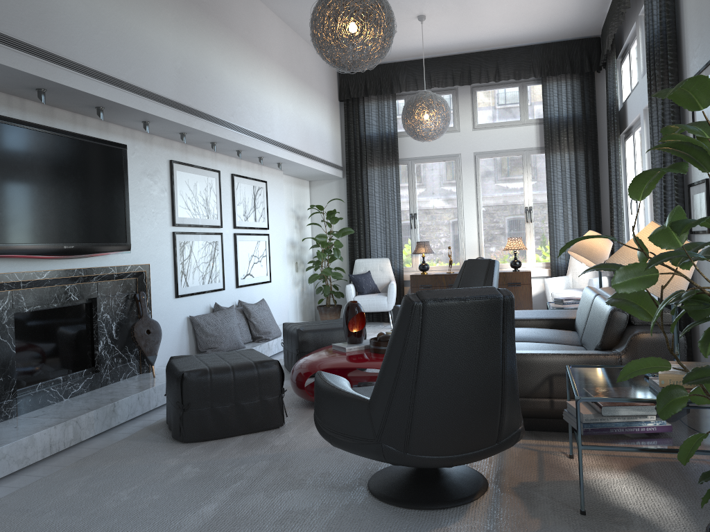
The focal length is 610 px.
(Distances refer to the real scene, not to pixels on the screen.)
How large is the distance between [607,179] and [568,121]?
2.72 ft

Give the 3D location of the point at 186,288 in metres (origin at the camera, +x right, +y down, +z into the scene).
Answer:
(-1.36, 0.38, 4.96)

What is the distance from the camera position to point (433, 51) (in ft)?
24.5

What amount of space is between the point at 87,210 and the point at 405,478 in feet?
8.25

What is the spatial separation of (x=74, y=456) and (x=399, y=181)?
214 inches

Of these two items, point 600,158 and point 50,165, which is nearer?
point 50,165

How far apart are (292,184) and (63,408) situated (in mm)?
4618

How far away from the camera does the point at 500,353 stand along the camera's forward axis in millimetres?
2047

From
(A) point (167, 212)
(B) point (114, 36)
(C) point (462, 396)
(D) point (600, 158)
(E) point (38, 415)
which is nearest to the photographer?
(C) point (462, 396)

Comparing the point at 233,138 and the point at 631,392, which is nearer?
the point at 631,392

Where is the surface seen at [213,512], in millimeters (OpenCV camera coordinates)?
(-530, 1013, 2295)

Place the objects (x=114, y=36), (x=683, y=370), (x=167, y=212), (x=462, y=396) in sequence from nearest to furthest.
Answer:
(x=683, y=370) → (x=462, y=396) → (x=114, y=36) → (x=167, y=212)

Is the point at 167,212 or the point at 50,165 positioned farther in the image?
the point at 167,212

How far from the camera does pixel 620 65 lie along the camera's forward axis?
6.84 m

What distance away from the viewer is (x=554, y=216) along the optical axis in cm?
728

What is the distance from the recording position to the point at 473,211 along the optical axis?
7652 mm

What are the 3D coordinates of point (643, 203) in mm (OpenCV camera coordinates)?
(2821, -373, 6017)

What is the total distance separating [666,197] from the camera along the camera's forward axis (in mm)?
4210

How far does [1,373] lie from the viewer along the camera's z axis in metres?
3.17

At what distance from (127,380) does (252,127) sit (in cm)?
242

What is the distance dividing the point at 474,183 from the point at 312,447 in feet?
17.2

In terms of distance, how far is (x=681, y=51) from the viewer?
4.08 meters

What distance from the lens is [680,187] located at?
407 cm
